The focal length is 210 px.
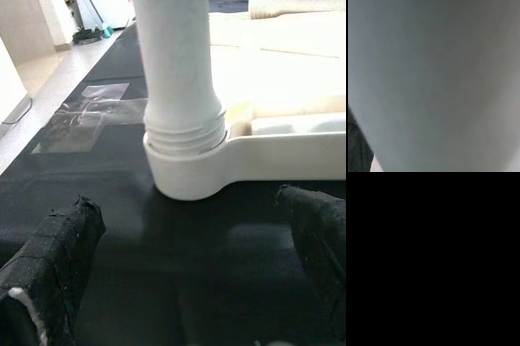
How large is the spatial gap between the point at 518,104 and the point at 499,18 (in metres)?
0.020

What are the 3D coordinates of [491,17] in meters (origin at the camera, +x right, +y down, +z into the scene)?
(0.010, -0.012, 0.039)

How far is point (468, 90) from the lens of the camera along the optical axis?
4.5cm

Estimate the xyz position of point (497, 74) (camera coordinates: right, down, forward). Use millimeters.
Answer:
(13, -2, 44)

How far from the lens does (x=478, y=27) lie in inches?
1.55

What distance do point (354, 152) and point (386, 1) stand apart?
0.049 m

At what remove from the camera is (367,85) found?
49mm

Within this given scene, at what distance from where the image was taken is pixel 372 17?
0.127 ft

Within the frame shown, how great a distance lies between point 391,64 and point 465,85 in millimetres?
16

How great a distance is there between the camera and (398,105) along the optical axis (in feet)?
0.159

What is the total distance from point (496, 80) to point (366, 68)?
0.092ft

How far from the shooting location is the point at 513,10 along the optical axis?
0.128 feet

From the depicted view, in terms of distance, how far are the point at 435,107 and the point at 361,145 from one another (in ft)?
0.118

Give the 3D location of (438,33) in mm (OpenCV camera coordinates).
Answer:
(1, -10, 39)

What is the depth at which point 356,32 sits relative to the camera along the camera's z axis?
0.136ft

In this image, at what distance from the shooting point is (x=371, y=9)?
0.038 m

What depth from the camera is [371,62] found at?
0.146 ft
